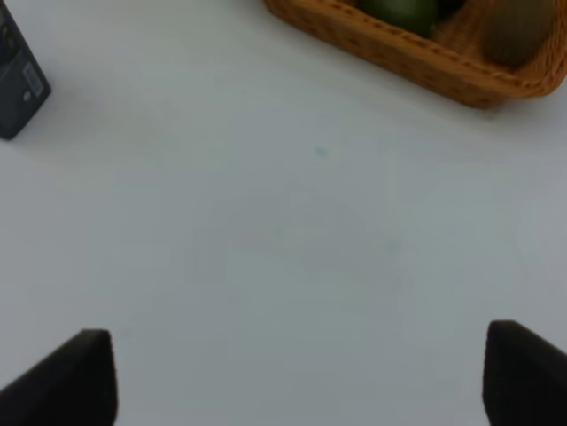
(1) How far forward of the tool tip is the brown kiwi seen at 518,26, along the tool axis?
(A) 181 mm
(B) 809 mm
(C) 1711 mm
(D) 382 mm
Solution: D
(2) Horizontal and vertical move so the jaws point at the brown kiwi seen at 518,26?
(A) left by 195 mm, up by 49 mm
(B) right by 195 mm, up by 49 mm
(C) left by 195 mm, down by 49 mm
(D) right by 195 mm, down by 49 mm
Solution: B
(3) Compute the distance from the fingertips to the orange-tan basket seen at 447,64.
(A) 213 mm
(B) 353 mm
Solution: B
